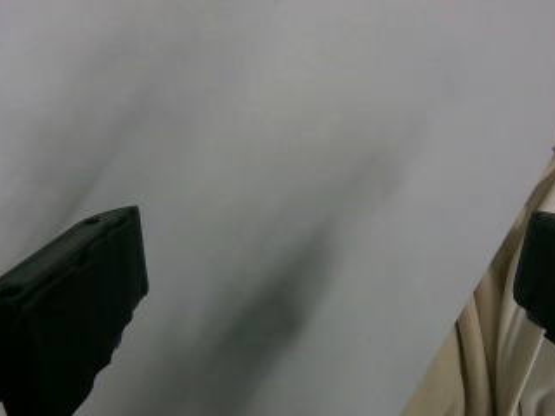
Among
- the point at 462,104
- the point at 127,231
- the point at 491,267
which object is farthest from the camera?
the point at 491,267

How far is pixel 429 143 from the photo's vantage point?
0.162 m

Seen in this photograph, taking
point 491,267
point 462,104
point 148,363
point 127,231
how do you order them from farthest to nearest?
1. point 491,267
2. point 462,104
3. point 148,363
4. point 127,231

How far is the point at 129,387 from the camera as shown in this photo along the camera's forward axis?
14.2 centimetres

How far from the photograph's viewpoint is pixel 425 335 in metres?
0.161

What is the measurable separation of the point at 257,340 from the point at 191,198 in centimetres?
6.2

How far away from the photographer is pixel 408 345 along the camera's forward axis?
160mm

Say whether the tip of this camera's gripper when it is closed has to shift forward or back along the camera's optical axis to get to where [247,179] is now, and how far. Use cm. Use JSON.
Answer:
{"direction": "forward", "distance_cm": 3.7}

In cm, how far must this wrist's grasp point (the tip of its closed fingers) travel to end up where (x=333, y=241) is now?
4.3

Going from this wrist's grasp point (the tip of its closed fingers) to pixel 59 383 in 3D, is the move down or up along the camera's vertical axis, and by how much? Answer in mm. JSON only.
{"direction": "down", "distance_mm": 22}

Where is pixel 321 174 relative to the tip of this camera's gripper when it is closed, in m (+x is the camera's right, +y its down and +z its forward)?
(0.003, -0.021, 0.041)

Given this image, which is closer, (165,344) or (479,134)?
(165,344)

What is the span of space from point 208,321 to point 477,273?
0.119 metres

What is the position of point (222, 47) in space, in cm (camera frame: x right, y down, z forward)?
(-2.1, -6.3, 14.9)

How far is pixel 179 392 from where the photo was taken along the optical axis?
145 mm

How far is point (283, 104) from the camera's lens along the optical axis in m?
0.152

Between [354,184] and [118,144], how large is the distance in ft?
0.306

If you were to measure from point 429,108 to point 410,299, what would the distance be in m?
0.084

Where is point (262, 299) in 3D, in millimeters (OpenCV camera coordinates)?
(-6, 36, 150)

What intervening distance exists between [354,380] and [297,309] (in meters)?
0.040

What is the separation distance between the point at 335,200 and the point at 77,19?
118mm

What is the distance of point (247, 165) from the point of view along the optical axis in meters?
0.150

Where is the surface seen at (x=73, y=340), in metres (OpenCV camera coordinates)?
(-0.035, 0.023, 0.067)

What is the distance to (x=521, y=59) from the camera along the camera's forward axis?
16.9cm

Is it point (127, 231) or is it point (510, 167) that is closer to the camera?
point (127, 231)

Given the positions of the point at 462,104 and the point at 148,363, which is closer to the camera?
the point at 148,363

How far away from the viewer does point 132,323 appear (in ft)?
0.468
